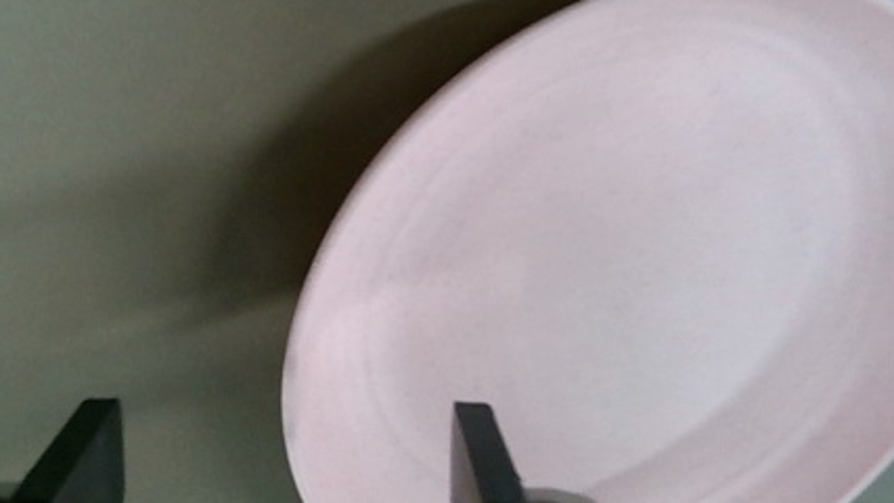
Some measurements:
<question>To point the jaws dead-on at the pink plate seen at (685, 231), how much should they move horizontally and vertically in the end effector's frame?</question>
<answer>10.4 centimetres to the right; 3.9 centimetres up</answer>
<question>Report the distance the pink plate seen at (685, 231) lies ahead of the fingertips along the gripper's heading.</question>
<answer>Approximately 5.5 centimetres</answer>
